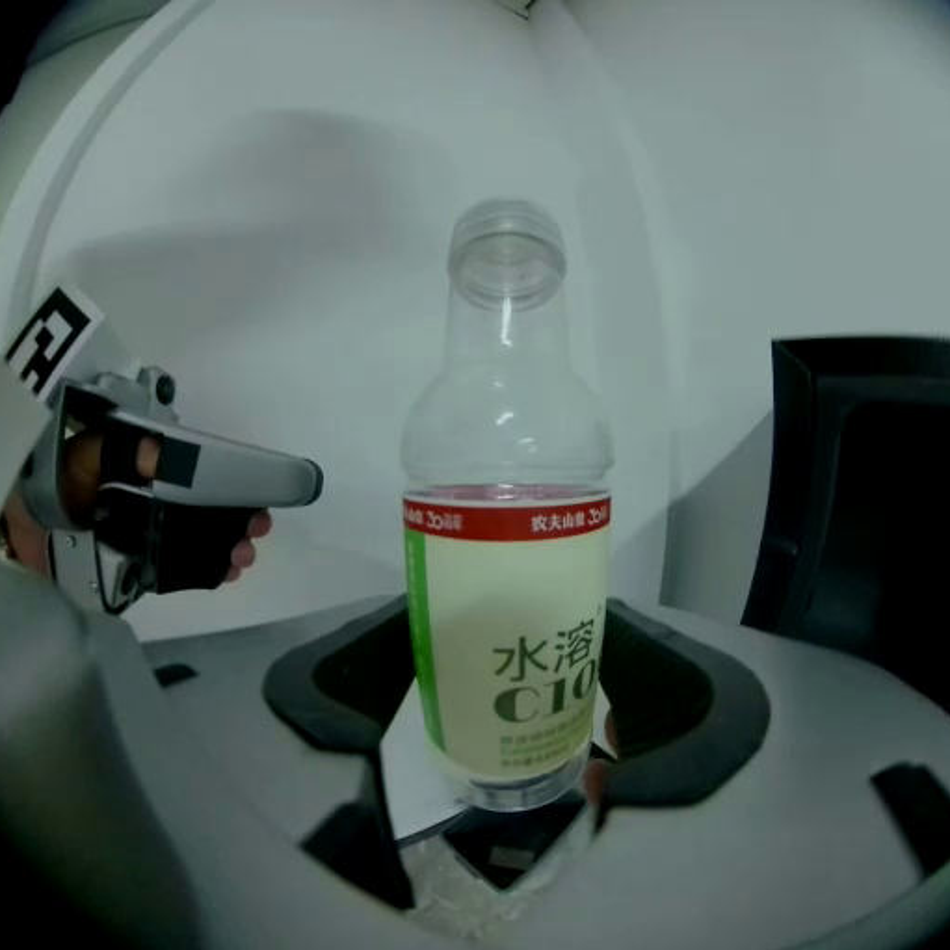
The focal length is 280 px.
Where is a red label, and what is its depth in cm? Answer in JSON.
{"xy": [478, 523], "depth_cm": 5.6}
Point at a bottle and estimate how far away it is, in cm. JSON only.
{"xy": [506, 445], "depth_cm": 6.1}
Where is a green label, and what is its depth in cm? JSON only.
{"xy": [415, 543], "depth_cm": 6.3}
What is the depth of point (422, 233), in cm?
32.4
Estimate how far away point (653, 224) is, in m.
0.383
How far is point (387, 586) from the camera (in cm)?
34.6
